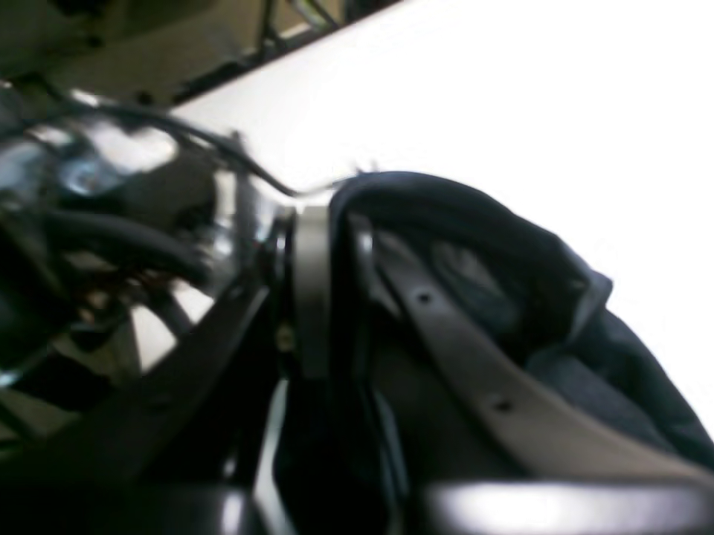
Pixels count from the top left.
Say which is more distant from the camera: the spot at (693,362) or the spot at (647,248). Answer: spot at (647,248)
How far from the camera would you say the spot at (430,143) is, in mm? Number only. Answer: 355
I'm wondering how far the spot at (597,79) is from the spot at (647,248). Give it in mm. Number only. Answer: 174
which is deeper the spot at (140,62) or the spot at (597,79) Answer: spot at (140,62)
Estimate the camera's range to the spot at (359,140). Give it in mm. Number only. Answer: 369
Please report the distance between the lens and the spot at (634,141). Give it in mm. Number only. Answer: 328
